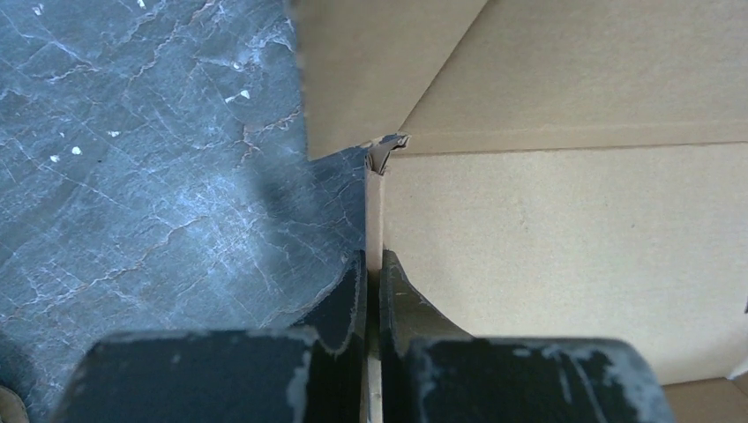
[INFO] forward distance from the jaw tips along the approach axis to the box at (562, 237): 10 millimetres
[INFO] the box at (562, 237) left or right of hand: right
